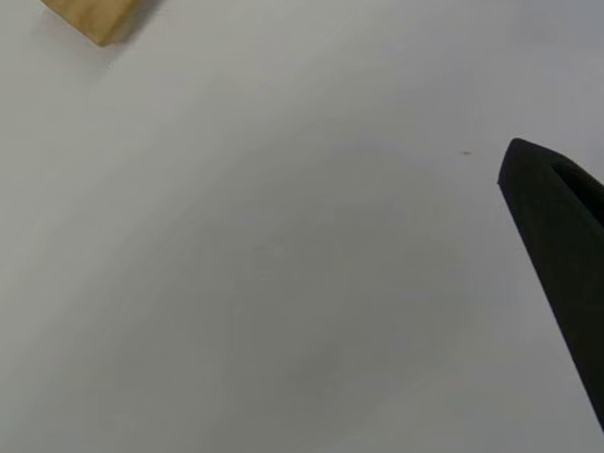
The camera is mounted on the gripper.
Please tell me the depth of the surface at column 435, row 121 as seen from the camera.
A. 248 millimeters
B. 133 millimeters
A.
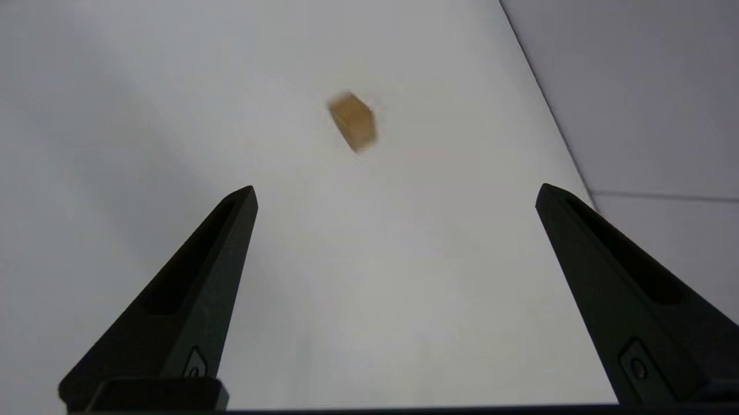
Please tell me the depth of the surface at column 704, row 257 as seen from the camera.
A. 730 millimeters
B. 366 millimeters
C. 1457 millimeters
B.
